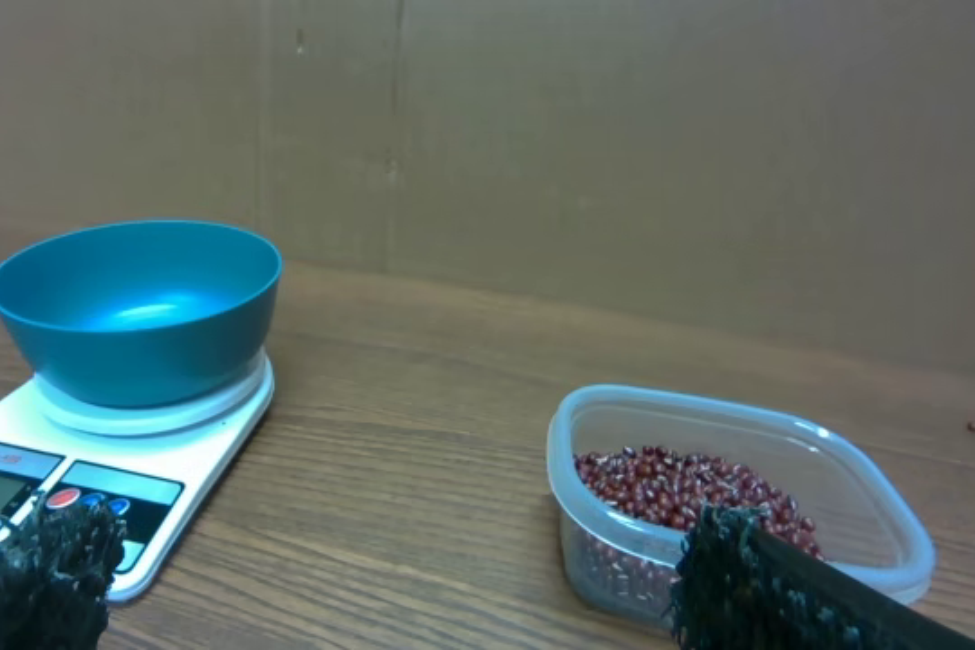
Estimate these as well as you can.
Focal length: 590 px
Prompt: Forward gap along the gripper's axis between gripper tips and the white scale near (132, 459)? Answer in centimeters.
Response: 19.2

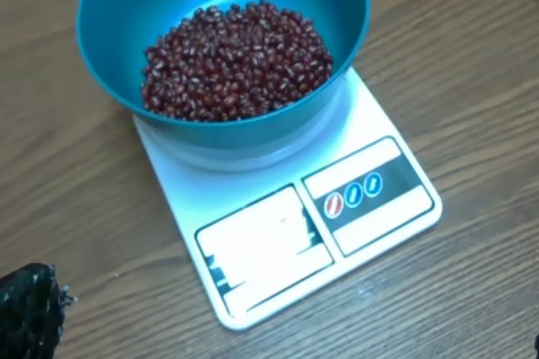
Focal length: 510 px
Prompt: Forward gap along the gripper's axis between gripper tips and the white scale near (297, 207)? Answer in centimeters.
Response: 18.8

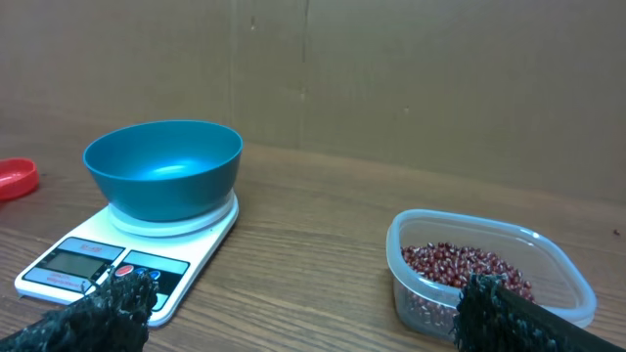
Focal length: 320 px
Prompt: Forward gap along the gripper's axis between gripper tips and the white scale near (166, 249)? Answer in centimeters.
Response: 19.2

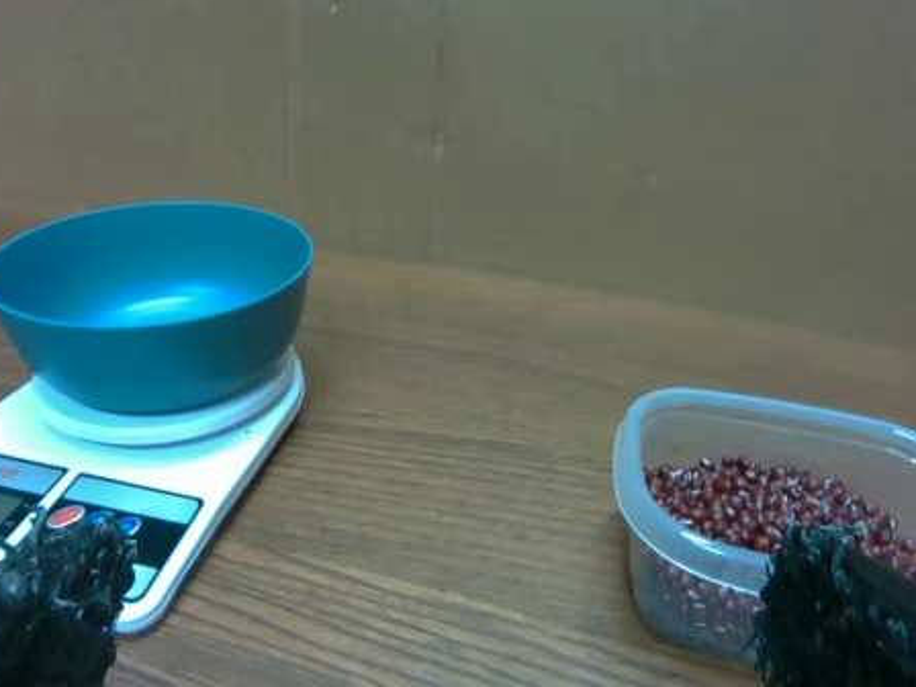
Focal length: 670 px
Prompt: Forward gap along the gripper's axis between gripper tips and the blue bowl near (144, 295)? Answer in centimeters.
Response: 32.2

